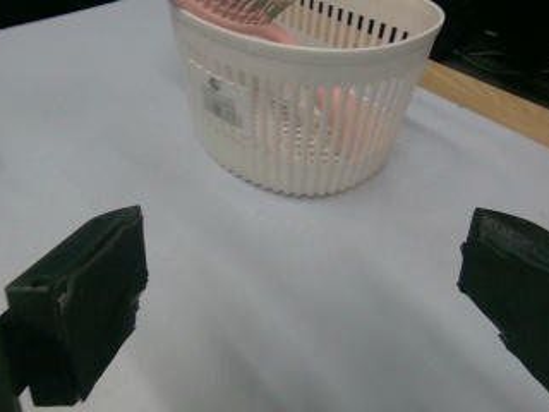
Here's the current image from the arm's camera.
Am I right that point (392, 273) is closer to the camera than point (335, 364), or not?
No.
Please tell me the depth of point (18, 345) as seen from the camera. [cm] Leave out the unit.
5.9
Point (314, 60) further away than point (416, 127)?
No.
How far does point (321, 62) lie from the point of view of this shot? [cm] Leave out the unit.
16.5
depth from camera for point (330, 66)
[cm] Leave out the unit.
16.7
